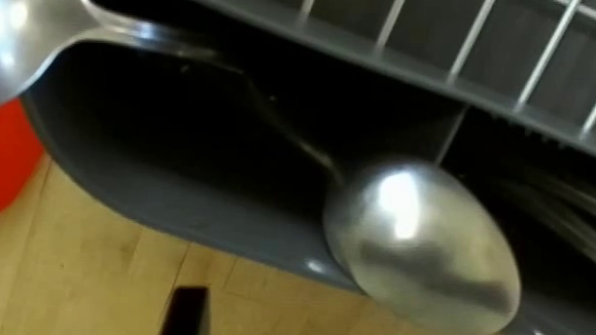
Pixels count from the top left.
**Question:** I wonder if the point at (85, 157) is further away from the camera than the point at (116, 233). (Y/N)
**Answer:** N

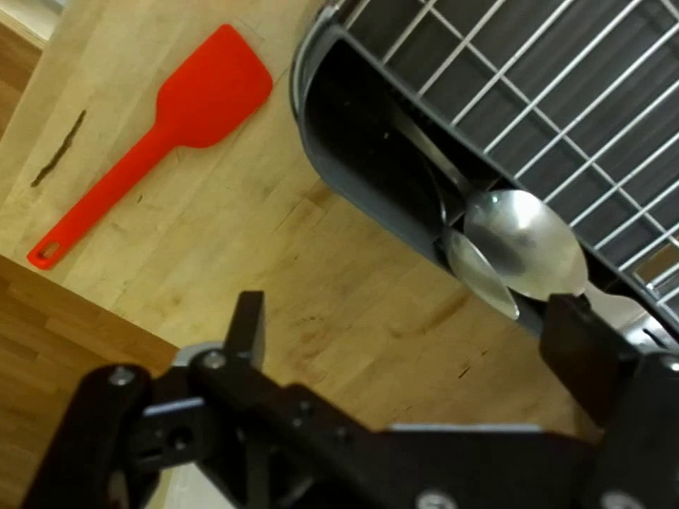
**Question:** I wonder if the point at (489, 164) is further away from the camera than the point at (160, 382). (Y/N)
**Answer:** Y

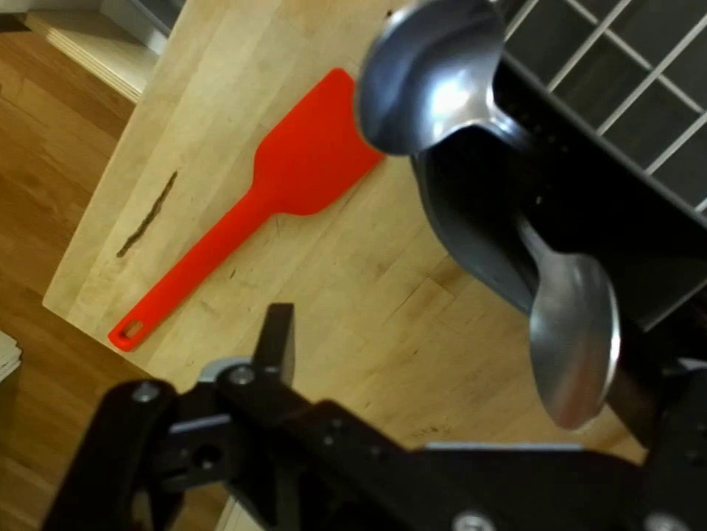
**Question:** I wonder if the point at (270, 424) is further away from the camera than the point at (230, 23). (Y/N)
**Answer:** N

